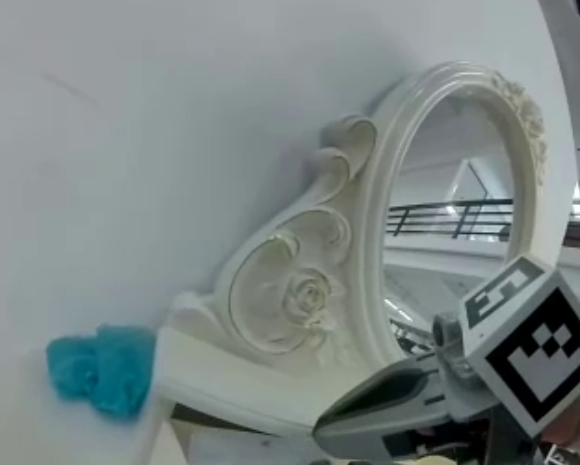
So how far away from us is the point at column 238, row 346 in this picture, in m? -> Around 0.289 m
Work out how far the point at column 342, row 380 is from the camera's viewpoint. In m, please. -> Around 0.346 m
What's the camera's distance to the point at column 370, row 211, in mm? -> Around 350 mm
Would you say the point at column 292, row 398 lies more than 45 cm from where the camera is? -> Nope
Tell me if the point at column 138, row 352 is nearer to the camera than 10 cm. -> Nope
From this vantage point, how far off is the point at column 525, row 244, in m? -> Around 0.564 m
